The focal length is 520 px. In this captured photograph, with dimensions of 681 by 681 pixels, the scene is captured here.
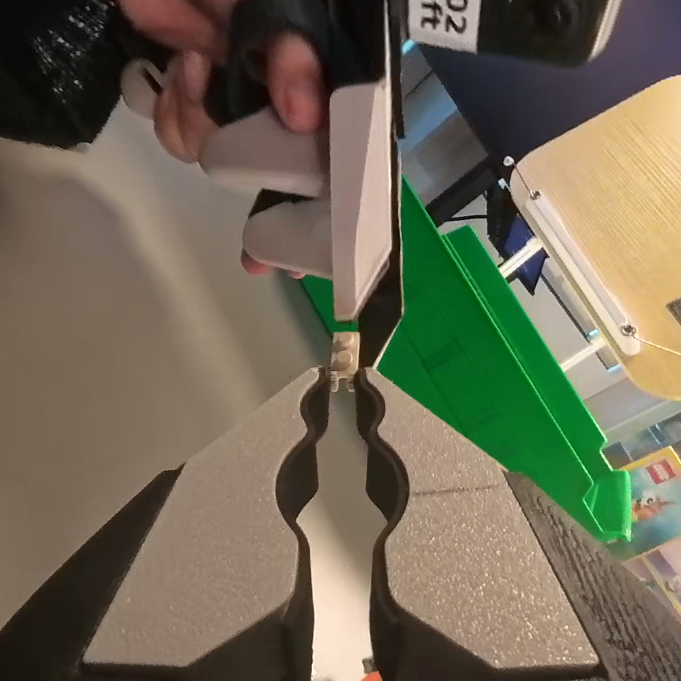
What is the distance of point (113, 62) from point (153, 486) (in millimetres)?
201

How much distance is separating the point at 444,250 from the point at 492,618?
0.281m

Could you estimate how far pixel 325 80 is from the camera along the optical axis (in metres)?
0.169

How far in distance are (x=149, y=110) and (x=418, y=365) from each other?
0.200 metres

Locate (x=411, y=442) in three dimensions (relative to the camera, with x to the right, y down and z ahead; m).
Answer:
(0.014, 0.021, 0.102)

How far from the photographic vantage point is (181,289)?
0.271 meters

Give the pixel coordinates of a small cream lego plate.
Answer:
[344, 357]

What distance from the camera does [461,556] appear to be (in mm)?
74

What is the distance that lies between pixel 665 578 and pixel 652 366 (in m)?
0.201

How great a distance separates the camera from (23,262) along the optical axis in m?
0.202

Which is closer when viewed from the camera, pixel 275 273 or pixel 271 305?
pixel 271 305

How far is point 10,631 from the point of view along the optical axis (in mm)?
64

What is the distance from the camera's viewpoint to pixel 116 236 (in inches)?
10.07

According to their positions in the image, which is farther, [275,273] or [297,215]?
[275,273]

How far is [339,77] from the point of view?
16.0 centimetres

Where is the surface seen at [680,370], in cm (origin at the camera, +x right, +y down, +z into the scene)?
(30.9, 3.2, 47.6)

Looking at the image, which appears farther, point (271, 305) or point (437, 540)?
point (271, 305)

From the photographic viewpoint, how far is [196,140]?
217 millimetres
